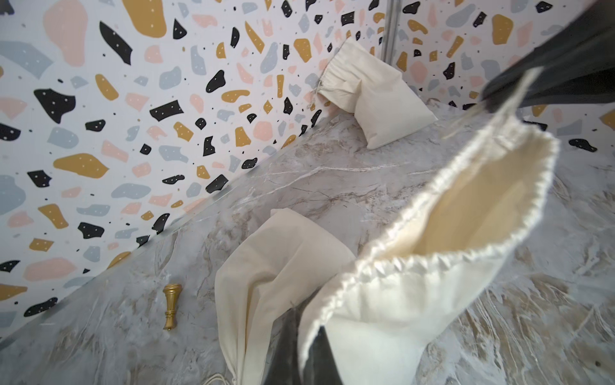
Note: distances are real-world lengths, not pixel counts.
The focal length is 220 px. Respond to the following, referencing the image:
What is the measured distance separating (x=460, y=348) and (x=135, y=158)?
0.59m

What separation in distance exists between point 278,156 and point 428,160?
0.37 metres

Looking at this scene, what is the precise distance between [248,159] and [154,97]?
233 millimetres

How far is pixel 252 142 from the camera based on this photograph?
547mm

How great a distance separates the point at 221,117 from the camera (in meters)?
0.46

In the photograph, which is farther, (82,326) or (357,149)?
(357,149)

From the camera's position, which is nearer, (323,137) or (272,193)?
(272,193)

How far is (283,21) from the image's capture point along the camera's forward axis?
0.45 metres

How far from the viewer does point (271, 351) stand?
0.31 m

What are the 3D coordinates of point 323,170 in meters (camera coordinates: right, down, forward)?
(0.048, -0.069, 0.530)

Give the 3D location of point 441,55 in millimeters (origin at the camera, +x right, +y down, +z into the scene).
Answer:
(399, -392, 621)

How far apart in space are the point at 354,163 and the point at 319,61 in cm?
26.9

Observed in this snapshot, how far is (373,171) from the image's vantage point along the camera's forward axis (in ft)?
1.66

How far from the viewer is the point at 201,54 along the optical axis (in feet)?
1.26

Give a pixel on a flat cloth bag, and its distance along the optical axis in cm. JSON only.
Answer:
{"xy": [275, 266], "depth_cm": 31.2}

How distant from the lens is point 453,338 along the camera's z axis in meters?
0.30

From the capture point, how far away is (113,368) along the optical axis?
0.34 metres

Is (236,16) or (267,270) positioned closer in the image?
(267,270)
